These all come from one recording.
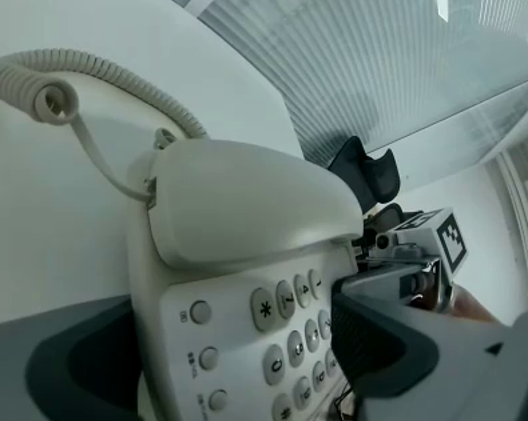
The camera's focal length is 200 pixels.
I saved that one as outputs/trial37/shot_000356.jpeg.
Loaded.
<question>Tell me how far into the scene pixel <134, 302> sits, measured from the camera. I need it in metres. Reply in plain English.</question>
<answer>Estimated at 0.072 m.</answer>
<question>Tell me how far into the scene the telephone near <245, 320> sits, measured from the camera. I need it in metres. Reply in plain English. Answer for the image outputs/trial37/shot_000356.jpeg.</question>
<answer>The camera is 0.097 m from the telephone near <245, 320>.</answer>
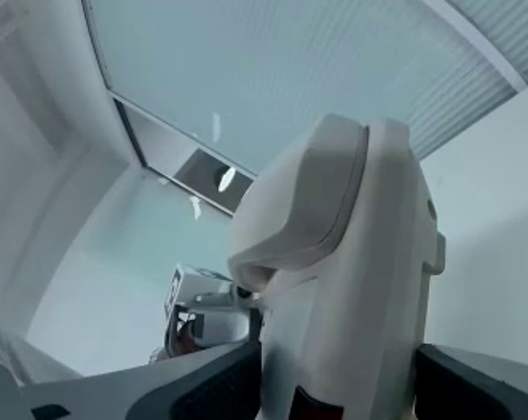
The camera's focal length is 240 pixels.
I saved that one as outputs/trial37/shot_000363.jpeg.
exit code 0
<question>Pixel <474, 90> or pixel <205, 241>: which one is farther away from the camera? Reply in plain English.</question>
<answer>Looks like pixel <205, 241>.</answer>
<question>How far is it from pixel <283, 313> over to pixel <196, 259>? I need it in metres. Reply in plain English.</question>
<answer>Roughly 1.960 m in a straight line.</answer>
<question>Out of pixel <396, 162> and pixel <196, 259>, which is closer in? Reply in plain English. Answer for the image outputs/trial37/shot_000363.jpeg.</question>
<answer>Should be pixel <396, 162>.</answer>
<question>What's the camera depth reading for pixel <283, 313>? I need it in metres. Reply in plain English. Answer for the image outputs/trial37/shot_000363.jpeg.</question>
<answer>0.107 m.</answer>
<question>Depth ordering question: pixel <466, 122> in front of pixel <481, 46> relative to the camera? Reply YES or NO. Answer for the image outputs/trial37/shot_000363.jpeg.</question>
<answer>NO</answer>
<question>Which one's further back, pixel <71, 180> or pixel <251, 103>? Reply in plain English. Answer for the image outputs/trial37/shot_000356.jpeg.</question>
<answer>Looks like pixel <251, 103>.</answer>
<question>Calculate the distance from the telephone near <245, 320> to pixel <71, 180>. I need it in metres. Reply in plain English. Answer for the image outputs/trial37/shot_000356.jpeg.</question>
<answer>Approximately 0.124 m.</answer>
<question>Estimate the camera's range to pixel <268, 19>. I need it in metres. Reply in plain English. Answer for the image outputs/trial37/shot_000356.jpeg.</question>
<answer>About 0.309 m from the camera.</answer>
